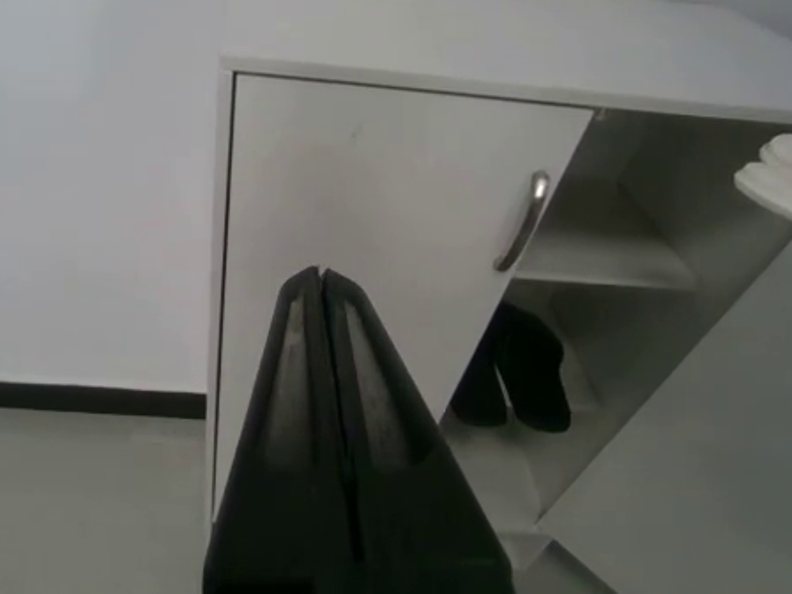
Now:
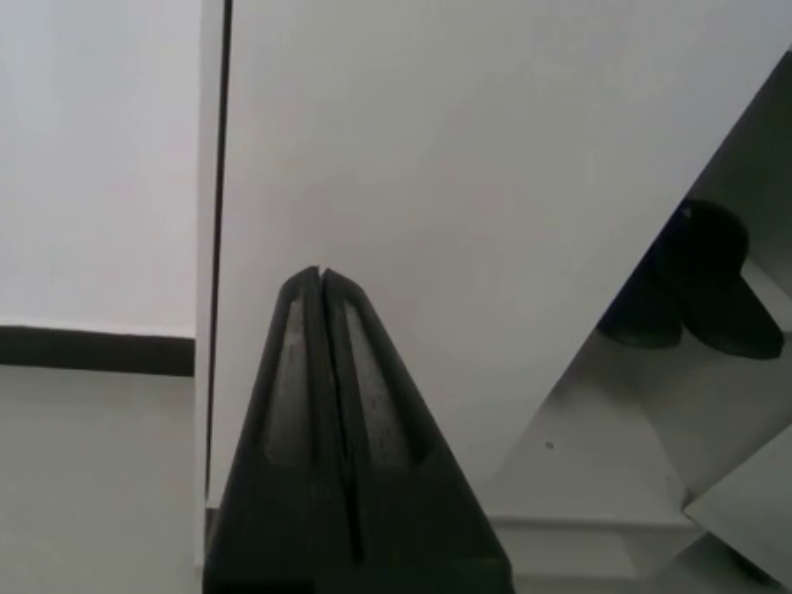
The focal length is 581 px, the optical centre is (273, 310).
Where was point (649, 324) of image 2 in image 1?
[485, 412]
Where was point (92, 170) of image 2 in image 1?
[136, 290]
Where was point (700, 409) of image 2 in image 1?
[548, 449]
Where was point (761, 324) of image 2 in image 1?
[560, 407]
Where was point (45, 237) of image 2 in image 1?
[100, 329]
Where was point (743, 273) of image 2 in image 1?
[560, 370]
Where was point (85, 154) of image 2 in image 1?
[131, 281]
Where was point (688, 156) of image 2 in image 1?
[464, 355]
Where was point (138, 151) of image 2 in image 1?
[168, 279]
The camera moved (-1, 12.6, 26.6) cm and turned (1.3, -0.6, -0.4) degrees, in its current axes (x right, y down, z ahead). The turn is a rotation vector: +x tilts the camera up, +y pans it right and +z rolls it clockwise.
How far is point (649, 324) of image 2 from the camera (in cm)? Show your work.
Same point in image 1: (485, 412)
Lens distortion: small
Corrected for the turn = (485, 412) rotated by (-1.3, 0.6, 0.4) degrees = (492, 428)
Shift in x = 492 - 649 = -157 px
Pixels from centre = 492 - 273 = 219 px
Depth = (focal length · move right - pixels from centre · move ahead) / shift = (581 · (-1) - 219 · 26.6) / (-157) = (-581 - 5825.4) / (-157) = -6406.4 / (-157) = 40.8 cm
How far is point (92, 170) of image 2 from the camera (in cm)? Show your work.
Same point in image 1: (136, 290)
Lens distortion: small
Corrected for the turn = (136, 290) rotated by (-1.3, 0.6, 0.4) degrees = (143, 302)
Shift in y = 302 - 170 = 132 px
Pixels from centre = 302 - 310 = -8 px
Depth = (focal length · move down - pixels from centre · move ahead) / shift = (581 · 12.6 - (-8) · 26.6) / 132 = (7320.6 - (-212.8)) / 132 = 7533.4 / 132 = 57.1 cm
